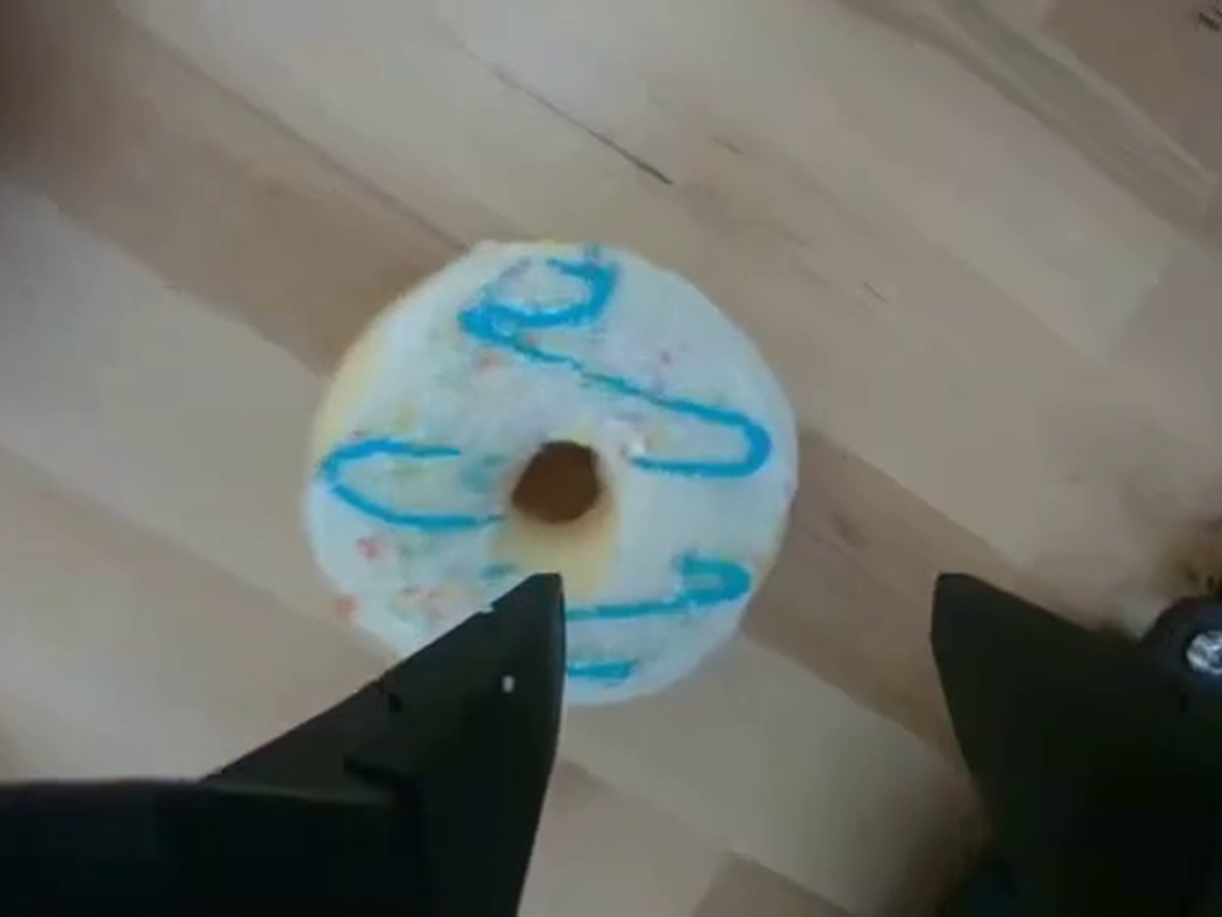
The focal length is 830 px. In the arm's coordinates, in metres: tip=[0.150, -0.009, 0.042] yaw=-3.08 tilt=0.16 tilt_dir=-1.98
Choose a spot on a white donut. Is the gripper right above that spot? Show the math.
White donut: pixel (553, 431)
Spot straight below the gripper: (727, 551)
Gap right in the image: about -0.027 m
Gap up in the image: about 0.019 m
Image right, in the arm's axes = (cos(yaw), sin(yaw)) = (cos(-3.08), sin(-3.08)) = (-0.998, -0.062)
Image up, in the arm's axes = (-sin(yaw), cos(yaw)) = (0.062, -0.998)
Move = gap right * image right + gap up * image up = -0.027 * (-0.998, -0.062) + 0.019 * (0.062, -0.998) = (0.028, -0.017) m
Goal = tip + move = (0.150, -0.009) + (0.028, -0.017) = (0.178, -0.026) m
Distance to move = sqrt(0.028^2 + (-0.017)^2) = 0.033 m
Lined up (within 0.02 m)? 0.033 >= 0.02, so no
